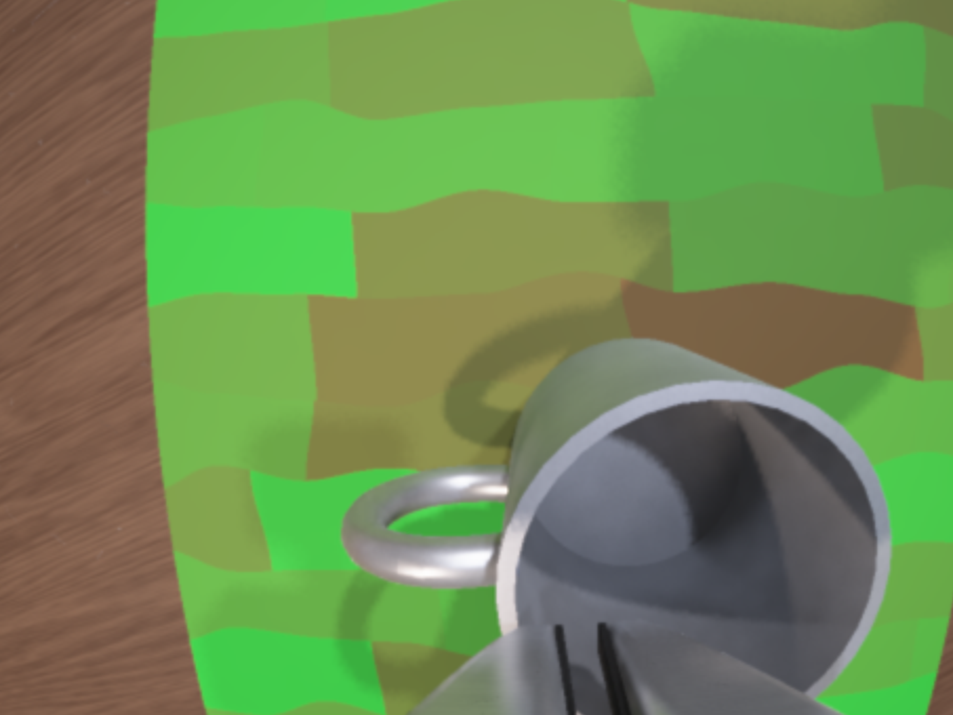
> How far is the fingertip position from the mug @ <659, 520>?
0.094 metres
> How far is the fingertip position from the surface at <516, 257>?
0.115 metres
